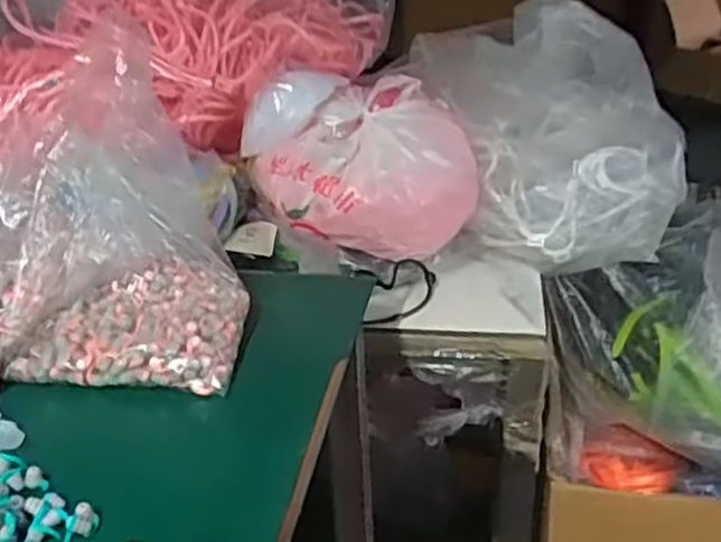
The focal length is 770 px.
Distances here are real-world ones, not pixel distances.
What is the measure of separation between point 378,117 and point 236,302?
29.9cm

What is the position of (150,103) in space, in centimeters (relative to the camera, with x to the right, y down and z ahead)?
(-17.5, -13.9, 64.0)

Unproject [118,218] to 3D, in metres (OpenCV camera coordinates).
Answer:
(-0.209, -0.045, 0.662)

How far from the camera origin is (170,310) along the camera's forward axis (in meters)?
0.664

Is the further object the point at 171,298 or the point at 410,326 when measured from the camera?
the point at 410,326

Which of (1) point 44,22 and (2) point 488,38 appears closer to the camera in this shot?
(1) point 44,22

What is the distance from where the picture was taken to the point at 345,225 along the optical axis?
0.835 metres

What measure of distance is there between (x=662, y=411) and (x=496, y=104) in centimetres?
41.9

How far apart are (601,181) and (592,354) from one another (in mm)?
207

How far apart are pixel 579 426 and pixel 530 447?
0.300ft

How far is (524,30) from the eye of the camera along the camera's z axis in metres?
0.883

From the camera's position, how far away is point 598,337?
0.921 metres

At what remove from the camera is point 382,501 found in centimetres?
149.9

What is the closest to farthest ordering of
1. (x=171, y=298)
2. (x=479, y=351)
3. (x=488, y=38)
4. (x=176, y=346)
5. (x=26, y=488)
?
(x=26, y=488) < (x=176, y=346) < (x=171, y=298) < (x=479, y=351) < (x=488, y=38)

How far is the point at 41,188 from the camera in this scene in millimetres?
634

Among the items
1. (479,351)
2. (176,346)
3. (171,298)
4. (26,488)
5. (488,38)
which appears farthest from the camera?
(488,38)

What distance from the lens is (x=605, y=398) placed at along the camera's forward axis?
0.941 meters

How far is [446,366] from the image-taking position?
2.795 feet

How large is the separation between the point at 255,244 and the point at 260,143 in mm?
118

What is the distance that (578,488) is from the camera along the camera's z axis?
914 millimetres

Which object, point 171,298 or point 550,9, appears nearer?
point 171,298

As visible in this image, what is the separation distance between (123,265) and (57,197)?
3.21 inches

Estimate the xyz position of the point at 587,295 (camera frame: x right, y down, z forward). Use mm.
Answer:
(271, 29, 917)
